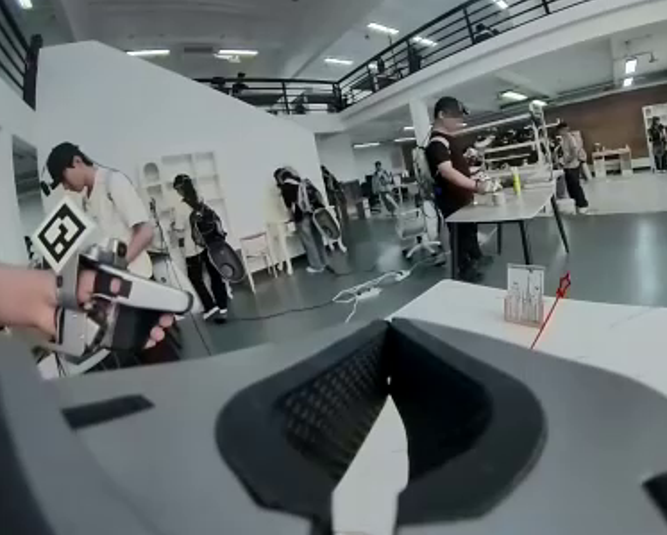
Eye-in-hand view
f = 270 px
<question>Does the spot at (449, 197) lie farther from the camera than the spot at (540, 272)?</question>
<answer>Yes</answer>
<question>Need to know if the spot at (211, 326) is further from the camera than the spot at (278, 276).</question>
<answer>No</answer>
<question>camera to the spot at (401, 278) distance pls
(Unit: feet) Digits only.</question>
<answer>9.3</answer>
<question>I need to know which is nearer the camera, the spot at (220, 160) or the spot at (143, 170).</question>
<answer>spot at (143, 170)</answer>
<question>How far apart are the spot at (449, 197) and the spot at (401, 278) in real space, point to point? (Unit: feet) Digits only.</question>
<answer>3.4</answer>
